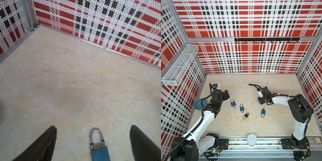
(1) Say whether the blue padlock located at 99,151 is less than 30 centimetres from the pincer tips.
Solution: Yes
